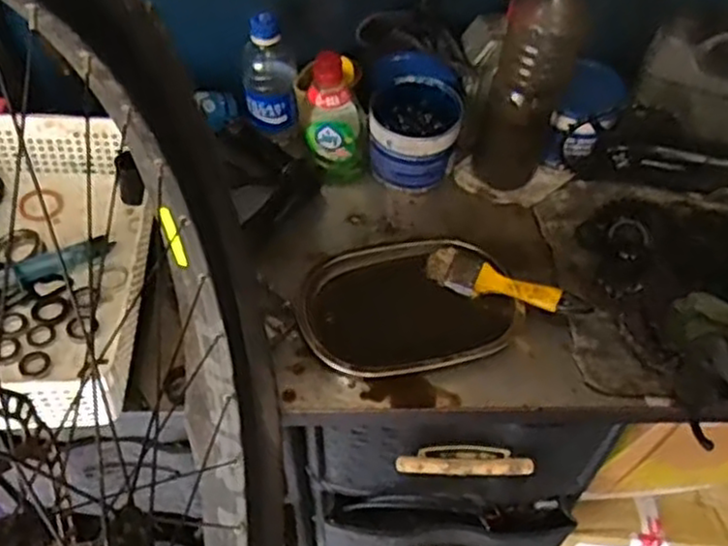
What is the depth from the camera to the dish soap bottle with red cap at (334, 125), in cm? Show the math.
Edge pixels: (332, 51), (335, 183)
Real span parallel to the image plane ≈ 14.8 cm
Apparent span = √((335 - 332)² + (183 - 51)²) = 132 px
Focal length ≈ 730 px
Depth = focal length · real span / apparent span = 730 · 14.8 / 132 = 81.8 cm
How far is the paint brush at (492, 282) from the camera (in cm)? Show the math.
Edge pixels: (433, 251), (588, 312)
Real span parallel to the image plane ≈ 16.8 cm
Apparent span = √((588 - 433)² + (312 - 251)²) = 167 px
Depth = focal length · real span / apparent span = 730 · 16.8 / 167 = 73.4 cm
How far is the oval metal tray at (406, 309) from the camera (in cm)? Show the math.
Edge pixels: (301, 335), (513, 299)
Real span parallel to the image plane ≈ 21.4 cm
Apparent span = √((513 - 301)² + (335 - 299)²) = 215 px
Depth = focal length · real span / apparent span = 730 · 21.4 / 215 = 72.7 cm
